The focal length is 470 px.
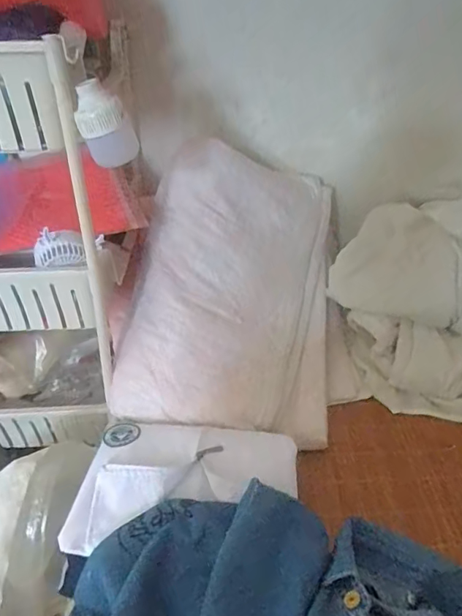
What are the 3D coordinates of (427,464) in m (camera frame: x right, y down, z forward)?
(0.301, 0.239, 0.717)

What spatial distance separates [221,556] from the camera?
530 mm

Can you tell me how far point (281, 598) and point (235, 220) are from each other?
0.56 meters

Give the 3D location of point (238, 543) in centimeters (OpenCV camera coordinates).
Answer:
(0.9, 27.0, 53.6)

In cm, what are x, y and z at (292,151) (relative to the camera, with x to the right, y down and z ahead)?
(12.9, -32.8, 97.8)

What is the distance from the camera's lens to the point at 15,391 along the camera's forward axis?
33.10 inches

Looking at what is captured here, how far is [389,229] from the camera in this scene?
85.9 cm

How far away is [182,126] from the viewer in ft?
3.18

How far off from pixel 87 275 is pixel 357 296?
0.47 metres

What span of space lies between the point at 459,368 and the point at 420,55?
0.60 metres

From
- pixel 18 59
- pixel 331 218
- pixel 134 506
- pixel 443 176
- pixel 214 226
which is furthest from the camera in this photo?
pixel 443 176

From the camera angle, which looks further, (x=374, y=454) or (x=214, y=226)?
(x=214, y=226)

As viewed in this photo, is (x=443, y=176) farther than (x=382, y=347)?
Yes

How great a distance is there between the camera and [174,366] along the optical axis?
0.74m

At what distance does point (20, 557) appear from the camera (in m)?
0.64

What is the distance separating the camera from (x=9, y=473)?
2.122 feet

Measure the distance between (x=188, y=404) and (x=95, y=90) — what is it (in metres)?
0.45

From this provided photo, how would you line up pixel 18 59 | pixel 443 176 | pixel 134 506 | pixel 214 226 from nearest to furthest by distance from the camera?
pixel 18 59
pixel 134 506
pixel 214 226
pixel 443 176

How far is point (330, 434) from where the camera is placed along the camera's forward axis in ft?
2.47

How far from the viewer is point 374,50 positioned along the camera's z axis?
886 mm

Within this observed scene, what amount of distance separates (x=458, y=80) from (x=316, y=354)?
63.1 centimetres

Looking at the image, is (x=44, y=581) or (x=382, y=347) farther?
(x=382, y=347)

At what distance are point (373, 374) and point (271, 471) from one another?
29.2 cm
